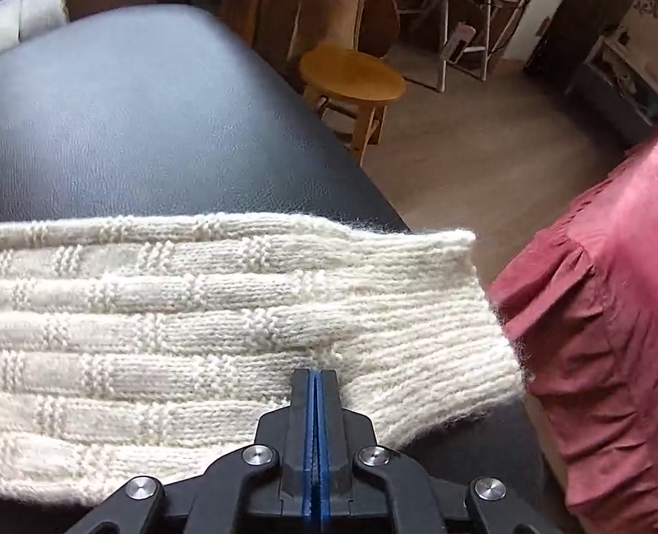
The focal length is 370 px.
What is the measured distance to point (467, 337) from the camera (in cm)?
13.9

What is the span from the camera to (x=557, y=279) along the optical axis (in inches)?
16.72

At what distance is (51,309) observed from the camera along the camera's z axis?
112mm

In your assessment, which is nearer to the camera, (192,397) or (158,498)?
(158,498)

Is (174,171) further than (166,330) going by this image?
Yes

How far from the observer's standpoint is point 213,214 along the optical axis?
14.3 cm

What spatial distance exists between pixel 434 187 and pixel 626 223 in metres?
0.627

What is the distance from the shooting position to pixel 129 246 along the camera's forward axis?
13.2 cm

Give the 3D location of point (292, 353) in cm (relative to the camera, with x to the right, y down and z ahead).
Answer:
(-1.3, 3.0, 12.6)

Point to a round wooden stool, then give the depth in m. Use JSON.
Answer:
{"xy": [352, 74], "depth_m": 0.785}

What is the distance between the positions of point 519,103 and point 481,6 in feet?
1.557

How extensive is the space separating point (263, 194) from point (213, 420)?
0.101 m

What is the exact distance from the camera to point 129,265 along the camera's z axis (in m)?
0.128

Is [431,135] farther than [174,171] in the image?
Yes

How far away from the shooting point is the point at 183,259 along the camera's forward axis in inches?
5.25

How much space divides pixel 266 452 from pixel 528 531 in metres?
0.061

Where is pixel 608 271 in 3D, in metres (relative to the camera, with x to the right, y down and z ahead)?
(0.330, 0.001, 0.349)

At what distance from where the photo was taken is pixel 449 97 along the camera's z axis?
1.229m
